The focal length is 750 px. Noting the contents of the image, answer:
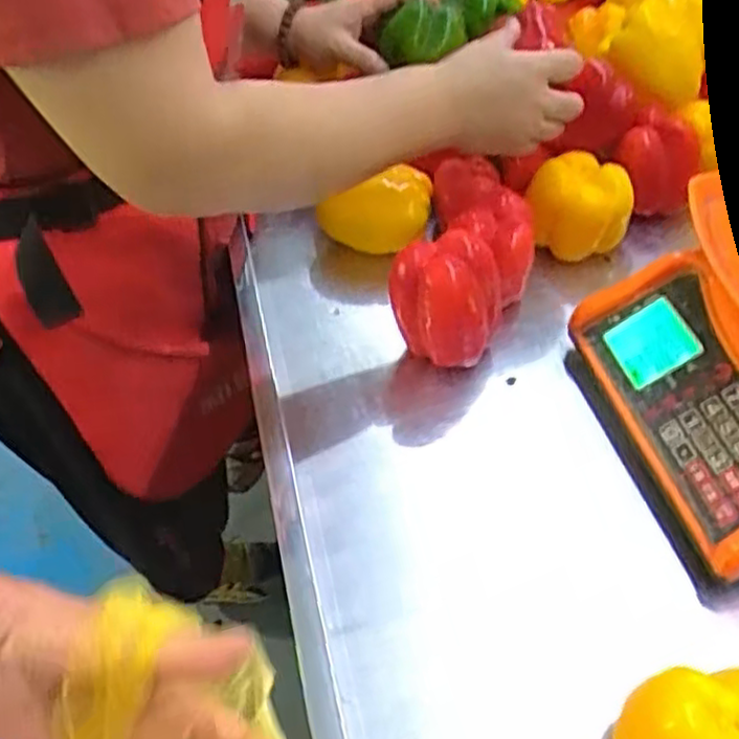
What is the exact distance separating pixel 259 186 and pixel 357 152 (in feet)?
0.241

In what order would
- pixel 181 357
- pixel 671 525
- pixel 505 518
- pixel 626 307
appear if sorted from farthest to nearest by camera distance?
1. pixel 505 518
2. pixel 181 357
3. pixel 626 307
4. pixel 671 525

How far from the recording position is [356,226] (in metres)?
0.705

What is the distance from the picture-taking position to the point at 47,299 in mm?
564

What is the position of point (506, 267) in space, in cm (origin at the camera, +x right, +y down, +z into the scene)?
(11.4, -8.5, 62.5)

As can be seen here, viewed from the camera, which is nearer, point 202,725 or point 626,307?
point 202,725

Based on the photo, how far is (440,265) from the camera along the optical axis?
554 millimetres

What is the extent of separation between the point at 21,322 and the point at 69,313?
4.4 cm

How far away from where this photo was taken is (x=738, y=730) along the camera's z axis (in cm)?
35.5

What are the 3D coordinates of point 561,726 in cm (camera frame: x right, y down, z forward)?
(18.1, 33.6, 70.7)

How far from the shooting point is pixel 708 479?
50.0 cm

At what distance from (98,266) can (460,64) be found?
1.032 feet

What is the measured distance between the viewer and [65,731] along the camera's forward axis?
343mm

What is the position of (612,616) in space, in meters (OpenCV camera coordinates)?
(0.239, 0.242, 0.739)

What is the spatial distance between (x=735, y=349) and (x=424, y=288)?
222 mm

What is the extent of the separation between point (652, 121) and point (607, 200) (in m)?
0.103

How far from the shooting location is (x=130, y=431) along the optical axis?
27.31 inches

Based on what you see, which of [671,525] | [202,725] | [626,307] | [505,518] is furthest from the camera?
[505,518]

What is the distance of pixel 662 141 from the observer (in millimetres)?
724

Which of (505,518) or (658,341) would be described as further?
(505,518)

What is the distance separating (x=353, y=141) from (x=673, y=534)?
0.345m

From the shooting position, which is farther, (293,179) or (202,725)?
(293,179)

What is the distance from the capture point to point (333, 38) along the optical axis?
0.773 m
